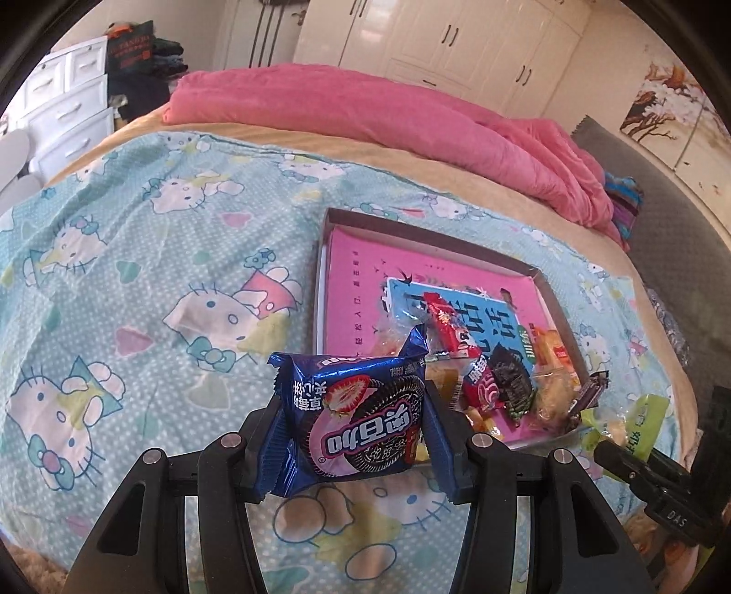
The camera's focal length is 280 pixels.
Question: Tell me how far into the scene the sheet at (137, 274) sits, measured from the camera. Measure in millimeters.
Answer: 184 millimeters

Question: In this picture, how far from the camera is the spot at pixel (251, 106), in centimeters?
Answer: 39.4 centimeters

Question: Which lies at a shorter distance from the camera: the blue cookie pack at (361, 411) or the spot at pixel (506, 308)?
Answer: the blue cookie pack at (361, 411)

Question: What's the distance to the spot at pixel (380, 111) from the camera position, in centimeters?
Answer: 47.1 centimeters

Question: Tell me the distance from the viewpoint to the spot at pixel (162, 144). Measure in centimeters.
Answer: 28.9 centimeters

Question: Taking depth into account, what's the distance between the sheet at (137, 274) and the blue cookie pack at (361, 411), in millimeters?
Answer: 221 millimeters

